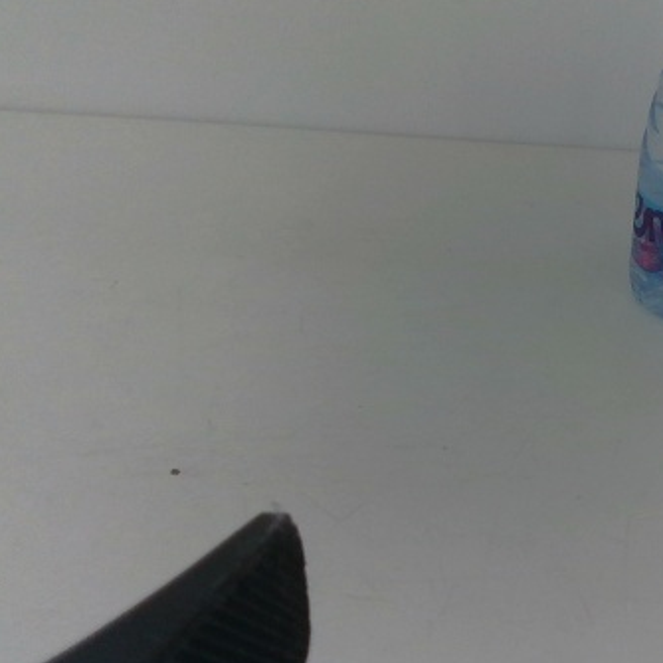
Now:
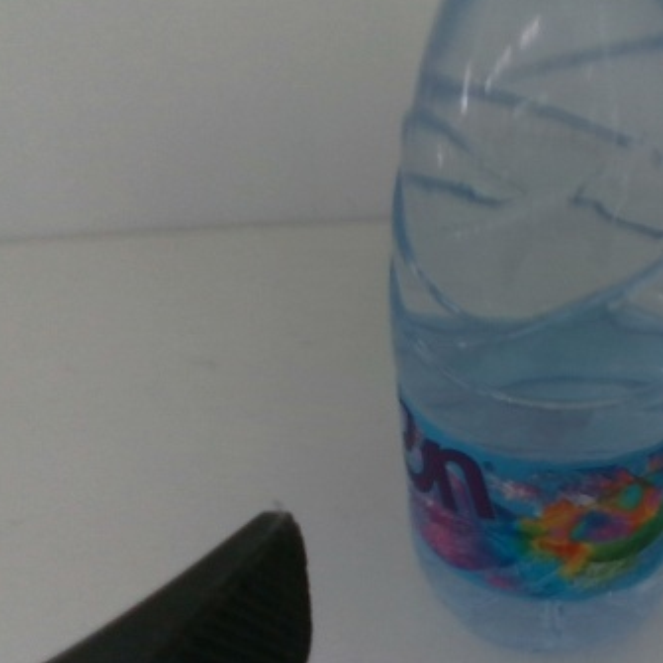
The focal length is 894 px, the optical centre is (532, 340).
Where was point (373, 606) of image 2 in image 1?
[606, 299]
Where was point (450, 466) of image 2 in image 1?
[655, 219]
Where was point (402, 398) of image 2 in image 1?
[638, 193]
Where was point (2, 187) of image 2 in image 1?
[421, 106]
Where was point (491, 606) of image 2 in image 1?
[661, 292]
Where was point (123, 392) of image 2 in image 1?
[488, 210]
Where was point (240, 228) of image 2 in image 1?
[541, 145]
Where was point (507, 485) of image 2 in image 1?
out of view
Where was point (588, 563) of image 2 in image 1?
out of view
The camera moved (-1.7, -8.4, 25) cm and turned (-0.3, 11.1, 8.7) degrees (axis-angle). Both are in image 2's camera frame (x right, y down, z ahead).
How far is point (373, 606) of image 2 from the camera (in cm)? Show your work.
In image 1: (606, 299)
Lens distortion: small
Without the rotation = (606, 299) rotated by (0.3, -11.1, -8.7) degrees = (425, 297)
Disparity in y = 297 - 606 = -309 px
Pixels from centre = 297 - 340 = -43 px
Depth = (focal length * move down - pixels from centre * move ahead) / disparity = (894 * (-8.4) - (-43) * 25) / (-309) = (-7509.6 - (-1075)) / (-309) = -6434.6 / (-309) = 20.8 cm
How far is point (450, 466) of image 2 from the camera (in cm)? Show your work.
In image 1: (655, 219)
Lens distortion: small
Without the rotation = (655, 219) rotated by (0.3, -11.1, -8.7) degrees = (462, 211)
Disparity in y = 211 - 466 = -255 px
Pixels from centre = 211 - 340 = -129 px
Depth = (focal length * move down - pixels from centre * move ahead) / disparity = (894 * (-8.4) - (-129) * 25) / (-255) = (-7509.6 - (-3225)) / (-255) = -4284.6 / (-255) = 16.8 cm
